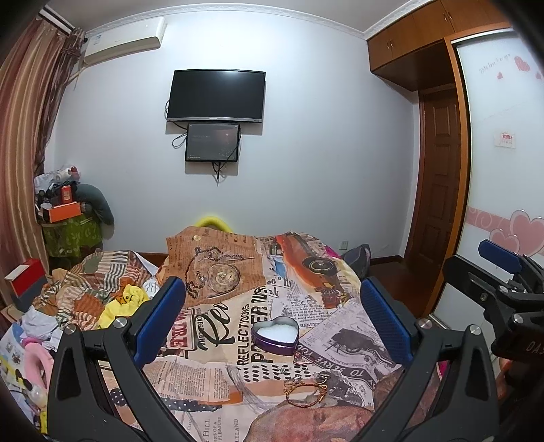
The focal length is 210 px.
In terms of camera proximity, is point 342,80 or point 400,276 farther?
point 400,276

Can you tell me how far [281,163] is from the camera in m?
1.63

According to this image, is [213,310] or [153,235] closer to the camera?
[213,310]

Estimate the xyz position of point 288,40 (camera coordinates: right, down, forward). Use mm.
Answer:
(143, -1593, 1354)

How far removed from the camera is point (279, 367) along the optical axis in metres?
0.31

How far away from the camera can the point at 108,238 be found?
4.741ft

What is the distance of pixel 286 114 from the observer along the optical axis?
60.60 inches

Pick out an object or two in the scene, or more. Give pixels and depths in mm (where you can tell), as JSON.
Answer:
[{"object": "purple heart-shaped tin", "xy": [275, 336], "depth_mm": 381}, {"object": "gold-and-red chain bracelet", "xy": [303, 390]}, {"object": "printed bedspread", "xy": [218, 371], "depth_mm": 292}]

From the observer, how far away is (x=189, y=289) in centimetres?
68.5

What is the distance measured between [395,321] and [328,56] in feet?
7.01

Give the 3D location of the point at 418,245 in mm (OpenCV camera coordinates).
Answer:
(1586, 292, 1857)

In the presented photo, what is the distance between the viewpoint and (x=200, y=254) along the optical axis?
0.78 metres

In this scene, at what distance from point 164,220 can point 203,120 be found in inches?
33.19

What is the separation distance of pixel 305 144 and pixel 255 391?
1.67 m

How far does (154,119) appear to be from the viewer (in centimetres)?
132.3

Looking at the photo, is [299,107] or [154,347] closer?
[154,347]

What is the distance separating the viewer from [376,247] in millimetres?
2067

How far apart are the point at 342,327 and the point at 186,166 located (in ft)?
4.90
